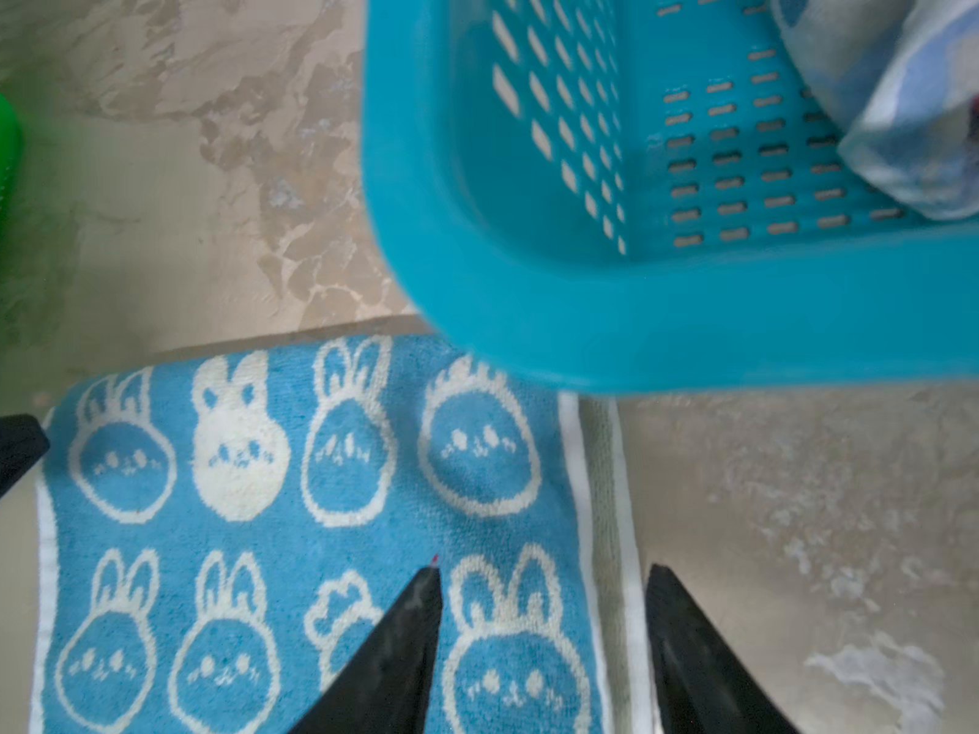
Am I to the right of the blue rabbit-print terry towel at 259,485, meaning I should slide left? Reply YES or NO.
YES
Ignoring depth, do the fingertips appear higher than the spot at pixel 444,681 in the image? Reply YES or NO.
YES
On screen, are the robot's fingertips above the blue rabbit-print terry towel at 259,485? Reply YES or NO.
NO
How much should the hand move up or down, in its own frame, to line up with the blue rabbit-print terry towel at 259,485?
down by 34 millimeters
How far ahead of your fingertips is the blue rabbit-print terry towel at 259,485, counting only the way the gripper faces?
about 73 millimeters
